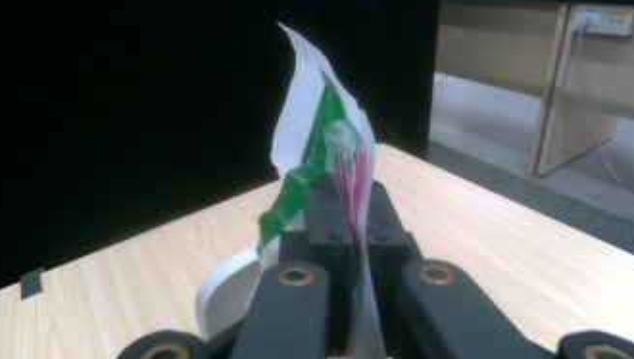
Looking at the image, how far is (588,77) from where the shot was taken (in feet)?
4.953

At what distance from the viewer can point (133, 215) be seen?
43.99 inches

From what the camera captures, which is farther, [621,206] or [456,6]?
[456,6]

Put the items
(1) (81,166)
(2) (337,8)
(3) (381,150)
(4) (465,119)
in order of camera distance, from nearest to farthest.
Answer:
(3) (381,150), (1) (81,166), (2) (337,8), (4) (465,119)

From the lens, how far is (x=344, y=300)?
3.08 inches

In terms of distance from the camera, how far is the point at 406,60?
1.357 m

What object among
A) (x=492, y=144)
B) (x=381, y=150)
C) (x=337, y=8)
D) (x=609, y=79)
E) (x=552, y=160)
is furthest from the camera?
(x=492, y=144)

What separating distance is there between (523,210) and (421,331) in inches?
20.70

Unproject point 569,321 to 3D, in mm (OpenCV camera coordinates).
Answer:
(226, 127, 380)

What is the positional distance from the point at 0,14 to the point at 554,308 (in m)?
1.085

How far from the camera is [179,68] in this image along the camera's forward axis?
1.034 meters

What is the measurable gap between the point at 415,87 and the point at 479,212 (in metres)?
0.967

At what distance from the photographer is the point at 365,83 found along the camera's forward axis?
133.9cm

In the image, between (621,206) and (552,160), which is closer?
(621,206)

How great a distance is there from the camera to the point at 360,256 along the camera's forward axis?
0.261 ft

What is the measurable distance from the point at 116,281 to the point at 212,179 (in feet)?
2.403

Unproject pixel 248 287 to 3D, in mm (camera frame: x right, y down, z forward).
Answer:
(-35, 55, 213)

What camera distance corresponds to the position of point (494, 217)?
0.517m

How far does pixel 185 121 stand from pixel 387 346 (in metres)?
1.095

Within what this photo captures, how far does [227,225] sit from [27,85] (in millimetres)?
698

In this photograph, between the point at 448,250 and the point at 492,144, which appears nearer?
the point at 448,250

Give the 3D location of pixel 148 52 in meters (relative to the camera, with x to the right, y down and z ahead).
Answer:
(-0.405, -0.306, 0.988)

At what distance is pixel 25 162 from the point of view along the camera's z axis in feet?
3.156
